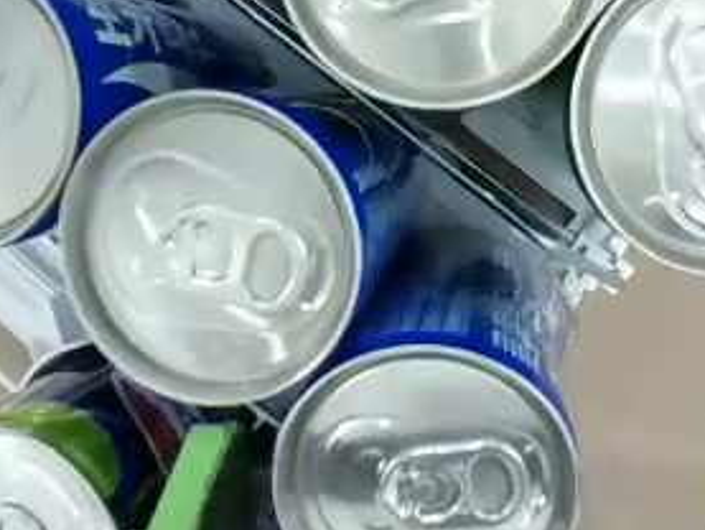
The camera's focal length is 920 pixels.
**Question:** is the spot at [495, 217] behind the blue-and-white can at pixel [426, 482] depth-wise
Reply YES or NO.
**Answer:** YES

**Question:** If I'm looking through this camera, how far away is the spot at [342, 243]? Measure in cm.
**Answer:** Approximately 14.6 cm

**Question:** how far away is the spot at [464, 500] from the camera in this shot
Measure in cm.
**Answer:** Approximately 15.0 cm

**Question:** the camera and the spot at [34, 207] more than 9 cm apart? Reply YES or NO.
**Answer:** YES

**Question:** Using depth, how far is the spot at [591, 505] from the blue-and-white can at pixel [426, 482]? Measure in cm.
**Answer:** Approximately 16.8 cm

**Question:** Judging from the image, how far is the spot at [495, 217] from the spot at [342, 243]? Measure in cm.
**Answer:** Approximately 13.9 cm

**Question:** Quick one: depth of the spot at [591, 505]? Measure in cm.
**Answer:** Approximately 29.7 cm

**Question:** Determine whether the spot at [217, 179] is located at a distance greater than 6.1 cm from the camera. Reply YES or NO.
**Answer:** YES

